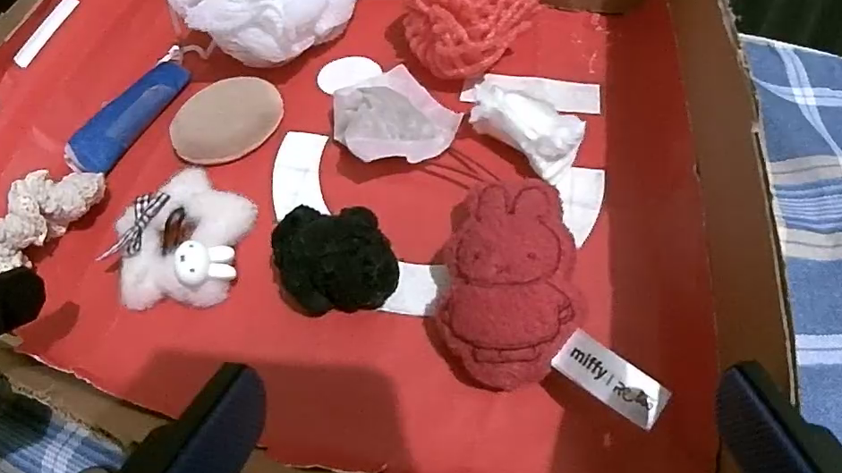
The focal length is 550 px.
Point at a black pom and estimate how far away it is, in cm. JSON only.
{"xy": [335, 261], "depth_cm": 16.6}
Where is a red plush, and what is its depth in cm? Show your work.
Pixel: (514, 306)
Endpoints: (445, 295), (572, 276)
Size in pixels = sqrt((572 - 445)**2 + (295 - 276)**2) = 128 px
Actual size ~ 3.9 cm
Depth = focal length * actual size / size in pixels = 550 * 3.9 / 128 = 16.8 cm
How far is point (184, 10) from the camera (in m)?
0.21
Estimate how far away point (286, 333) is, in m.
0.18
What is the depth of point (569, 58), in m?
0.27
